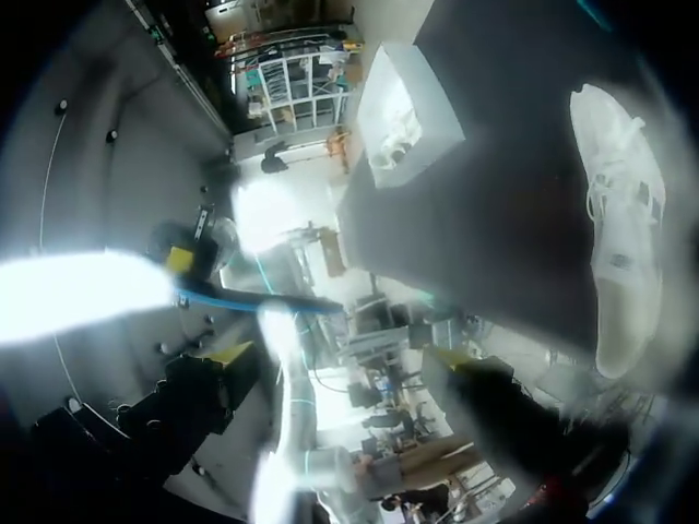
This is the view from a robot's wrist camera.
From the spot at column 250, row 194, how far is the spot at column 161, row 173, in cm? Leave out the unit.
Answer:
224.6
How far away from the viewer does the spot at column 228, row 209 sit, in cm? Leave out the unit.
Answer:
452.0
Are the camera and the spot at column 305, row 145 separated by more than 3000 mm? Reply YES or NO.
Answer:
YES
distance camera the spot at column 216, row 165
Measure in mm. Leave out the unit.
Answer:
4424
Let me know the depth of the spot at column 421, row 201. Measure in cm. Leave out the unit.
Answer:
64.3
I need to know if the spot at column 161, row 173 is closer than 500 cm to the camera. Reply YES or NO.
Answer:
YES
